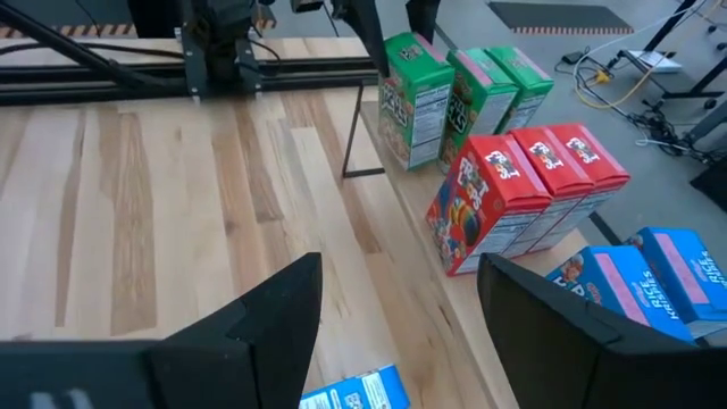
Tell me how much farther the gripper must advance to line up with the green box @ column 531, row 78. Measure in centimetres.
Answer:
30.2 centimetres
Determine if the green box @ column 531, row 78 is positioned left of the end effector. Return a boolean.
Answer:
False
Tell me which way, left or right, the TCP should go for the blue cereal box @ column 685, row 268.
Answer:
Right
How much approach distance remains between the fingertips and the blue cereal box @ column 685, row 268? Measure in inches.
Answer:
5.2 inches
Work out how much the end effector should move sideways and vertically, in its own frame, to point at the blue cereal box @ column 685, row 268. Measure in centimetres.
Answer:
21.6 centimetres to the right; 7.6 centimetres down
